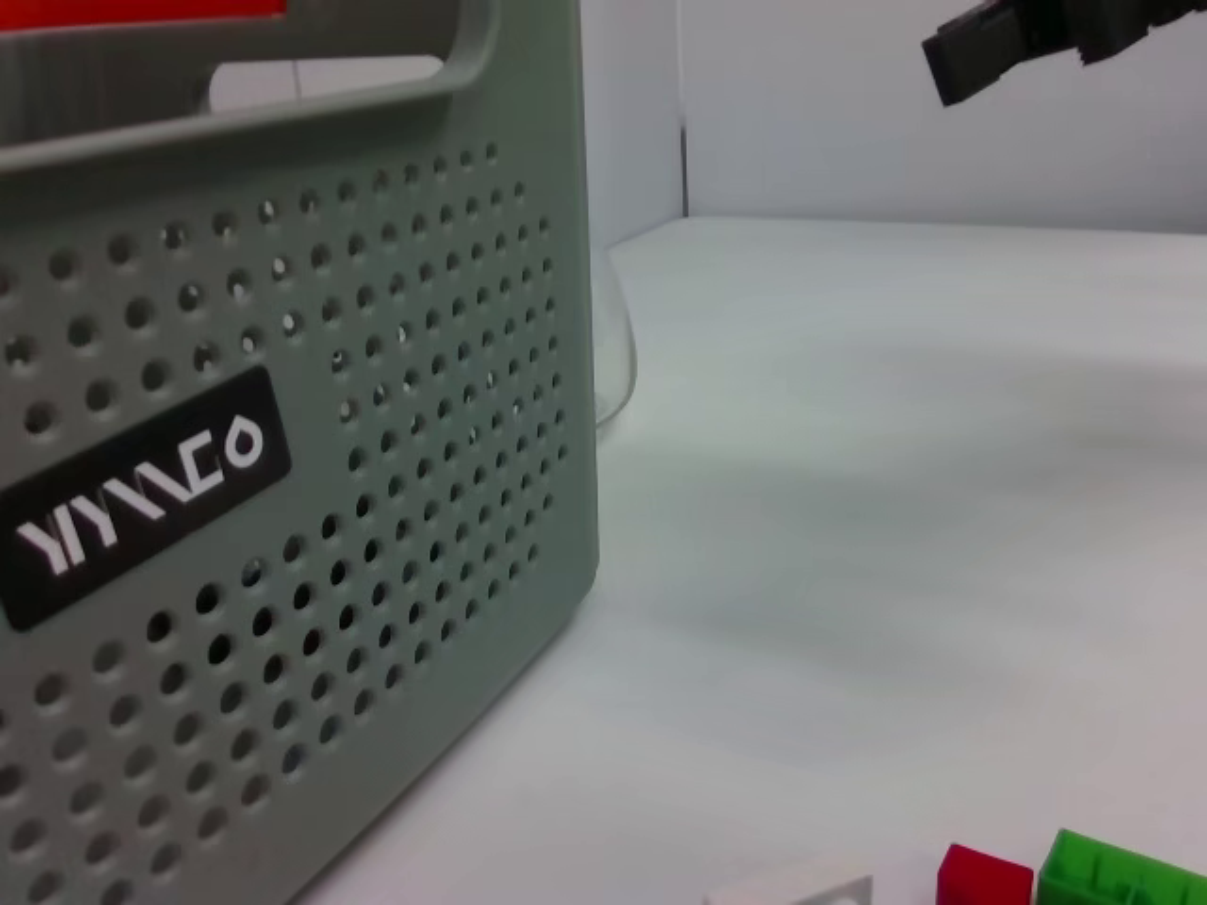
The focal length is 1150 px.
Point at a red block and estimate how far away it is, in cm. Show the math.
Position in the image: (974, 877)
Edge pixels: (938, 874), (1032, 874)
Span in pixels = 1032 − 938 = 94 px
True span ≈ 1.8 cm
Depth = focal length × true span ÷ span in pixels = 1150 × 1.8 ÷ 94 = 22.0 cm
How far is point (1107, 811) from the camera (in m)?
0.255
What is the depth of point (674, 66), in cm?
86.3
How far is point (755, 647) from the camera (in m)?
0.324
